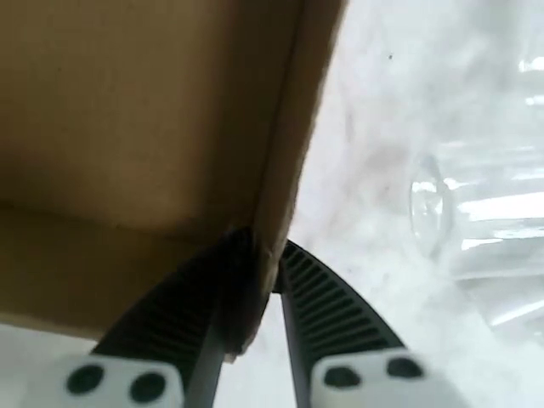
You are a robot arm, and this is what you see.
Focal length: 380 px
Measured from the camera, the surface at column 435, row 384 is 7 cm away.
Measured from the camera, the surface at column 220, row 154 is 15 cm away.
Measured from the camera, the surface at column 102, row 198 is 15 cm away.
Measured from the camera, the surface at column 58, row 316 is 12 cm away.
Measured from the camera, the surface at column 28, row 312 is 12 cm away.
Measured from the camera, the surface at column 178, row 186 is 15 cm away.
